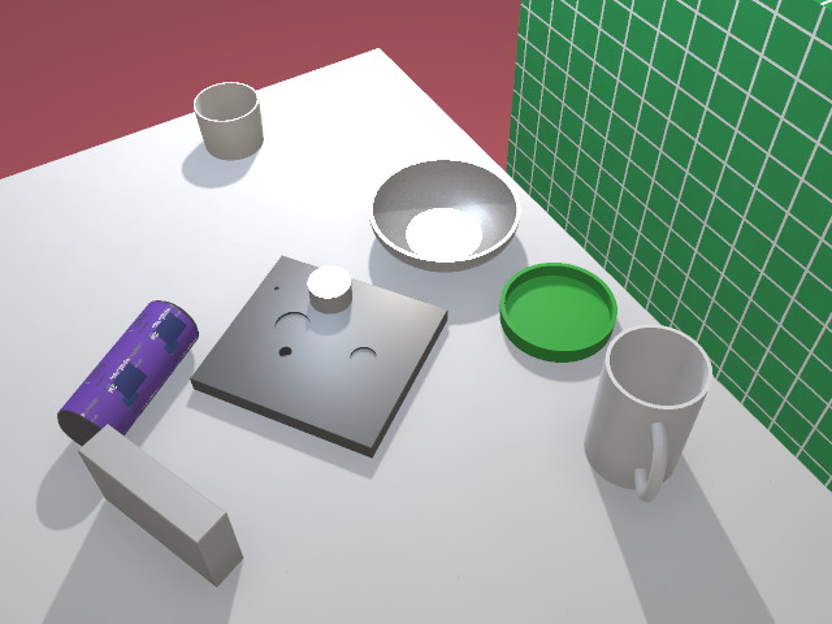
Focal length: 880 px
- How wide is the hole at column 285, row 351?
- 1.2 cm
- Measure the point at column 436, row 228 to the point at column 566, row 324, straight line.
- 17.4 cm
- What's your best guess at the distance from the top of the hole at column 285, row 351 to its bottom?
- 1.2 cm
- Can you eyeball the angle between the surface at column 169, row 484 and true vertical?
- 90°
